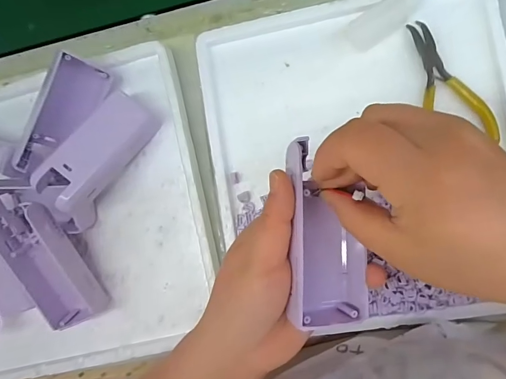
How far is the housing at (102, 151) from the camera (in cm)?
30.4
